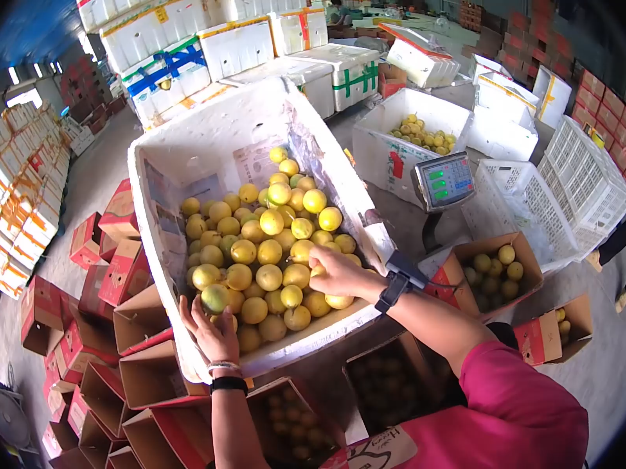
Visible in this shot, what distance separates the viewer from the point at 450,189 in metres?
0.651

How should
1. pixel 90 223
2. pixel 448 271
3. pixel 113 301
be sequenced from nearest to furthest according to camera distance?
pixel 448 271 < pixel 113 301 < pixel 90 223

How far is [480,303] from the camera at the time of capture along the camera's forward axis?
1.890ft

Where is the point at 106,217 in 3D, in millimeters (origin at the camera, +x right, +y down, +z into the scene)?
(-915, -75, 773)

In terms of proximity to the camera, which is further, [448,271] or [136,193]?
[448,271]

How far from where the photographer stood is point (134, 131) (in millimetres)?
2103

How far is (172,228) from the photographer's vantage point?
0.517 metres

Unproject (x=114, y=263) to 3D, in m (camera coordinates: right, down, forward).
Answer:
(-0.801, 0.119, 0.727)

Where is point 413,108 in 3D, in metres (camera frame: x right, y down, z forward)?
(0.590, -0.737, 1.182)

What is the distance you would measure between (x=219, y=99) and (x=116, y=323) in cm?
76.7

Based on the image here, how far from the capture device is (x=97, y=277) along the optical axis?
0.798 metres

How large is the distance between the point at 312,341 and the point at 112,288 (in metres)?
0.808

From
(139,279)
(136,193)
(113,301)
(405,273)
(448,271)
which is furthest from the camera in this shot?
(139,279)

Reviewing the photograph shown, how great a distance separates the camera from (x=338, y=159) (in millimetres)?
478

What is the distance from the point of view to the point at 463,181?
0.653 metres

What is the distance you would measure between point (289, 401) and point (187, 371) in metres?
0.347

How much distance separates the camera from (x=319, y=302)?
19.42 inches

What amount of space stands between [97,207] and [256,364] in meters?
1.950

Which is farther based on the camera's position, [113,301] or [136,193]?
[113,301]

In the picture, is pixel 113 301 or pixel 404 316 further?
pixel 113 301

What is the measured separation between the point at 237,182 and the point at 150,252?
374 mm

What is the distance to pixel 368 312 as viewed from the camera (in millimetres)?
420

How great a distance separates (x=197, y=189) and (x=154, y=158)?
18.5 cm
